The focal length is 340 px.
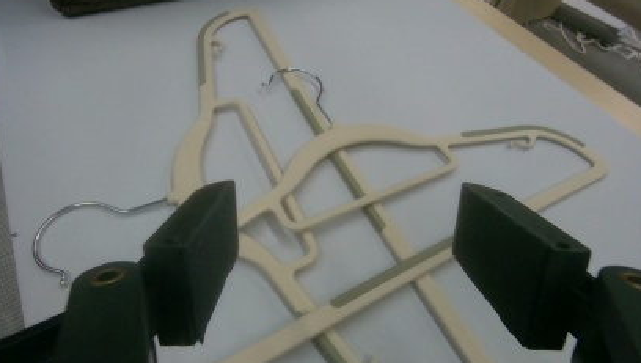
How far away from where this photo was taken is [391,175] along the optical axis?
26.4 cm

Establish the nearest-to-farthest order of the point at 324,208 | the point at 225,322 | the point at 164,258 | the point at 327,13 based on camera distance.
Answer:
the point at 164,258
the point at 225,322
the point at 324,208
the point at 327,13

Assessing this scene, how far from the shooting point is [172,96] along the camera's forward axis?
0.281 metres

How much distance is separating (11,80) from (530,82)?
0.482m

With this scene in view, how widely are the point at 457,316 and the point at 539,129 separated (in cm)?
21.1

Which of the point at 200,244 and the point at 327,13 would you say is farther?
the point at 327,13

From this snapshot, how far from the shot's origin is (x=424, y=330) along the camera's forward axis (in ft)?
0.655

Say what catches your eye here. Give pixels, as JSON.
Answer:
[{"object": "crossed hangers", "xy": [360, 186]}]

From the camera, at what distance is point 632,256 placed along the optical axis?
0.827ft

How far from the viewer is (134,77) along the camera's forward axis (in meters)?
0.288

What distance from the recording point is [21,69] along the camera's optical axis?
0.275m

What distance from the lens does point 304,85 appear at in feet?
1.021

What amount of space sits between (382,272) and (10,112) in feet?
0.964

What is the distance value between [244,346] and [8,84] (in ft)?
0.911

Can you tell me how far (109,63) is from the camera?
293 mm

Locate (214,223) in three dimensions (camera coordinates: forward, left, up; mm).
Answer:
(81, 25, -10)

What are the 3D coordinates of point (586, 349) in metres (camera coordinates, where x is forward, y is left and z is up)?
(0.064, -0.050, -0.031)
